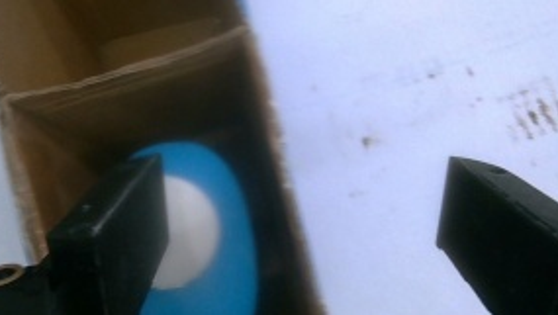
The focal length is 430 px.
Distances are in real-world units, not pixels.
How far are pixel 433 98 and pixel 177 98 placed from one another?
0.720 ft

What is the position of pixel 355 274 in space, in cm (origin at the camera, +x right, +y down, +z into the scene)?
(5.6, 8.7, 31.2)

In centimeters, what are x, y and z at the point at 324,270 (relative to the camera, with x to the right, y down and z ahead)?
(3.3, 8.3, 31.1)

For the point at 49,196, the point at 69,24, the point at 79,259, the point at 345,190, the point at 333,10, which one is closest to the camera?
the point at 79,259

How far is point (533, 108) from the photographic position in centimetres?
34.3

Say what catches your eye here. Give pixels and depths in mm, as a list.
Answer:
- sheet (435,30): 348 mm

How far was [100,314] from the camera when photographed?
72mm

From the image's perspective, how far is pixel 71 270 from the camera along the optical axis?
69 mm

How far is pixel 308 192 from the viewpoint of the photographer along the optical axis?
320mm

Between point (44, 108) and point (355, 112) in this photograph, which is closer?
point (44, 108)

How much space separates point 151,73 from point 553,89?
12.76 inches

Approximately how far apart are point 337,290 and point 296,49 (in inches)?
7.35

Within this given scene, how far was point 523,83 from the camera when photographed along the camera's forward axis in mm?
346

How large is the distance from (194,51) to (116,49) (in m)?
0.187

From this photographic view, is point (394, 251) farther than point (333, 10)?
No

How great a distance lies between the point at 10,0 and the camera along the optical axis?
0.181m

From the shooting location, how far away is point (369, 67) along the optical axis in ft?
1.114

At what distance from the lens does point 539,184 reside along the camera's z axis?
0.333 meters
